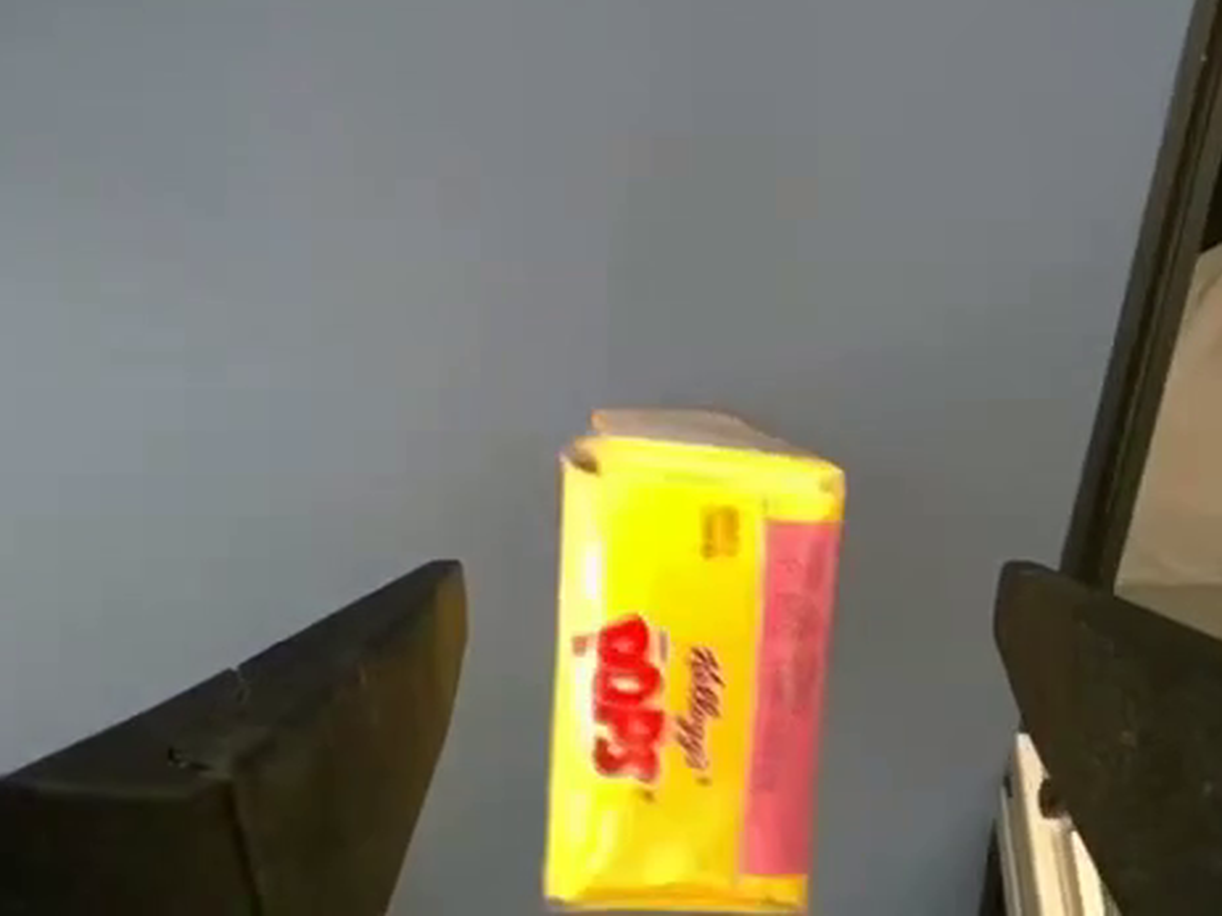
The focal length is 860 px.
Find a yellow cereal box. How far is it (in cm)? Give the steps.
Position in the image: (698, 505)
Endpoints: (557, 656), (823, 668)
Apparent span = √((823 - 557)² + (668 - 656)²) = 266 px
Physical span ≈ 4.2 cm
Depth = focal length × physical span / apparent span = 860 × 4.2 / 266 = 13.6 cm
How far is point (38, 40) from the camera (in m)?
0.23
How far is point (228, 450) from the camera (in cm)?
24.9
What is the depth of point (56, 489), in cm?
24.8
